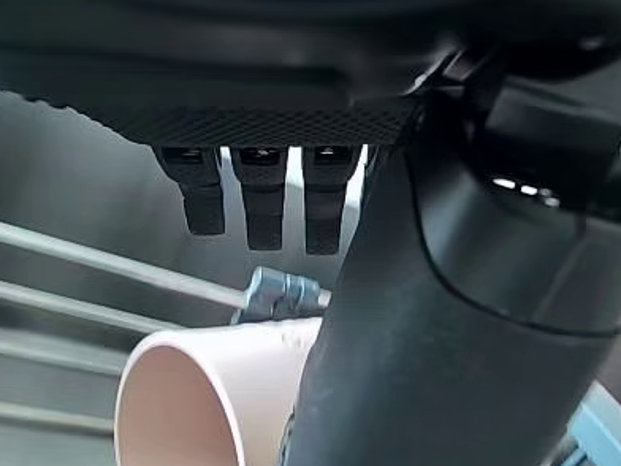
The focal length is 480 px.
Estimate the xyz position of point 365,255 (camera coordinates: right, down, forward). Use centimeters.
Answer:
(0.7, 0.3, 6.6)

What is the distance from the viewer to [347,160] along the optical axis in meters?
0.115

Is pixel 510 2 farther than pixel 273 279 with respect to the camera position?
No

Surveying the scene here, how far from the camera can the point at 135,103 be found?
6.2 cm

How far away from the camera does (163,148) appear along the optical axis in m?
0.117

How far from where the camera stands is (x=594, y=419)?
0.245 m

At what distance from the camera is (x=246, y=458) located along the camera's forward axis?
112 millimetres

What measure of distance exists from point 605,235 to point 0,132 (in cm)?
31.6

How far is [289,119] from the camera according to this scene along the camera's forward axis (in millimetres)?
79

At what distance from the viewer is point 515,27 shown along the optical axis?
0.158ft

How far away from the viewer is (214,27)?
4.7 cm

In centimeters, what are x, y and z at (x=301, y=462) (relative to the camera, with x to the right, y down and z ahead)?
(-0.2, 3.7, 7.8)

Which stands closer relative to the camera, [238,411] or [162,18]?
[162,18]

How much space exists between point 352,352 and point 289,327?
97 mm

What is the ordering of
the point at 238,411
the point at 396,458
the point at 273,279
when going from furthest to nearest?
the point at 273,279 > the point at 238,411 > the point at 396,458

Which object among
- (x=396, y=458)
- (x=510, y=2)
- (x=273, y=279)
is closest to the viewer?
(x=510, y=2)

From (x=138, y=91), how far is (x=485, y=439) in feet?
0.202

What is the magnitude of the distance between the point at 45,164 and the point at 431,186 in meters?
0.298

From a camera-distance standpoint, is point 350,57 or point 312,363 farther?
point 312,363

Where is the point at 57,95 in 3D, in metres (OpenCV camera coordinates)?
(-0.032, -0.017, 0.059)

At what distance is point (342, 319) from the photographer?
0.070m

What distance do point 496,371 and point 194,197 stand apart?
11.2 centimetres
